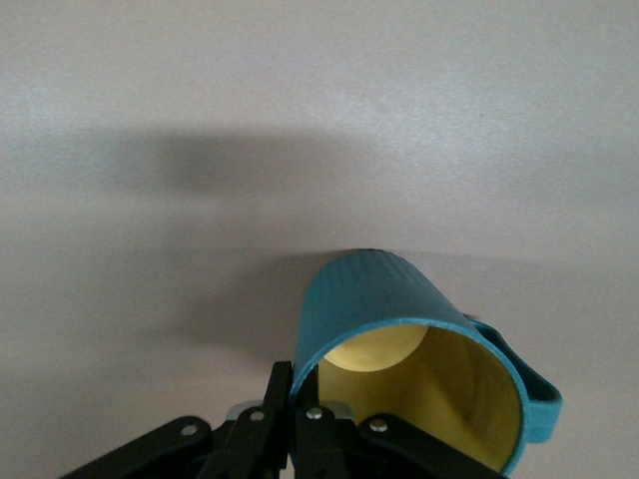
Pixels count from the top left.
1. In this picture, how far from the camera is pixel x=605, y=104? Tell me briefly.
Roughly 18.3 centimetres.
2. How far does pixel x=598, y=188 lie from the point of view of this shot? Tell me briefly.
Maybe 19.2 centimetres.
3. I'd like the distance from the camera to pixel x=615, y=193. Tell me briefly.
Roughly 19.3 centimetres from the viewpoint.
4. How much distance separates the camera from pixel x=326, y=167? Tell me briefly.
It's 19.2 centimetres away.
